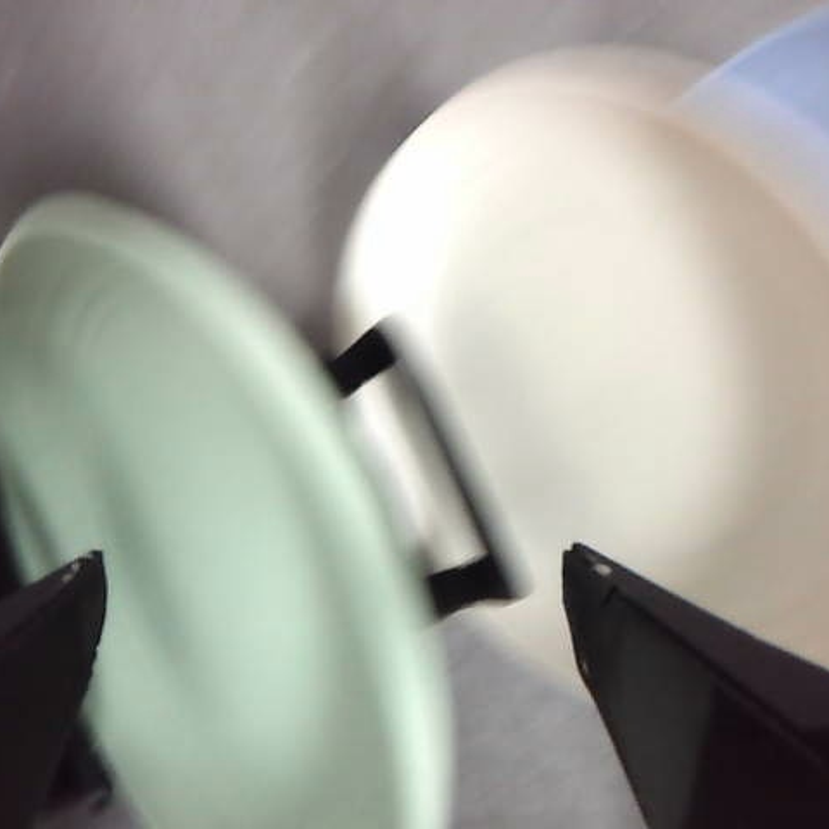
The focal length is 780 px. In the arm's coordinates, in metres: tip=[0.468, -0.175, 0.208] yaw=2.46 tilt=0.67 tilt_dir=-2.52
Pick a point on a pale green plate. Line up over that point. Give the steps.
Pale green plate: pixel (163, 427)
Going straight down, the gripper lands at: (289, 593)
Gap right in the picture ≈ -0.032 m
Gap up in the picture ≈ 0.044 m
Picture right, in the arm's axes = (cos(yaw), sin(yaw)) = (cos(2.46), sin(2.46)) = (-0.777, 0.630)
Picture up, in the arm's axes = (-sin(yaw), cos(yaw)) = (-0.630, -0.777)
Move = gap right · picture right + gap up · picture up = -0.032 · (-0.777, 0.630) + 0.044 · (-0.630, -0.777) = (-0.003, -0.054) m
Goal = tip + move = (0.468, -0.175) + (-0.003, -0.054) = (0.465, -0.229) m
Distance to move = √((-0.003)² + (-0.054)²) = 0.054 m
Lined up before moving (within 0.02 m)? 0.054 ≥ 0.02, so no
